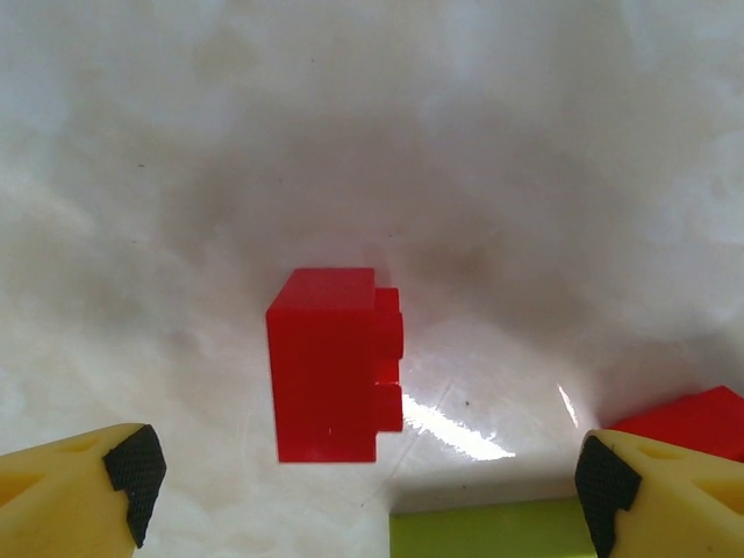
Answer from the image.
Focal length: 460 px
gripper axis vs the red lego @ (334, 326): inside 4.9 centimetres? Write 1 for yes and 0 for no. 1
